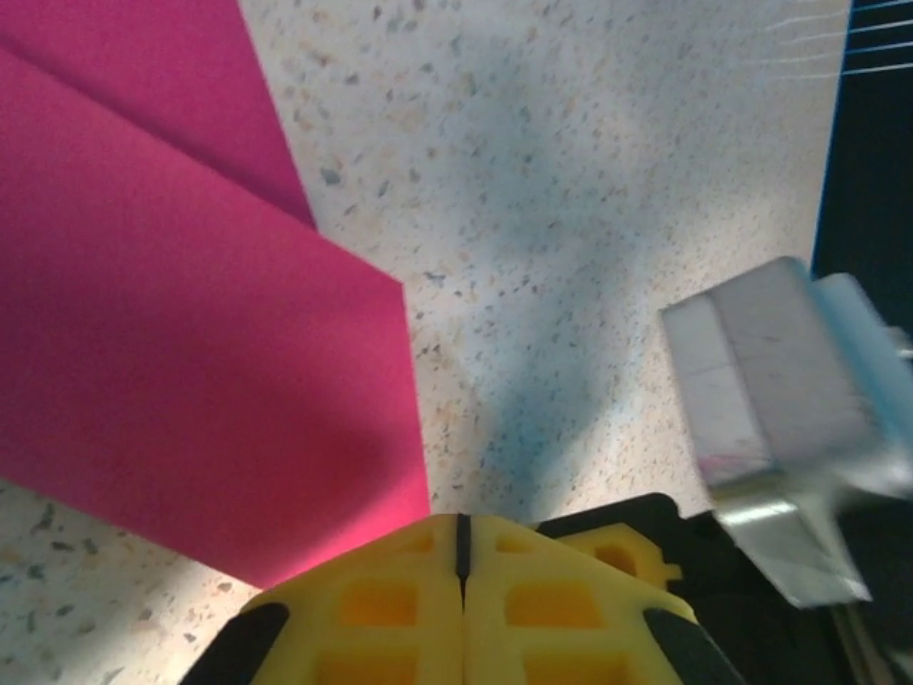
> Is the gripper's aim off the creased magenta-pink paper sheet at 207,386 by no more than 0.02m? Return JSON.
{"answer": false}
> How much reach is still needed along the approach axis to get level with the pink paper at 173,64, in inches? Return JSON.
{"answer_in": 0.6}
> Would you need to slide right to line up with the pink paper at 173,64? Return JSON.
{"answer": false}
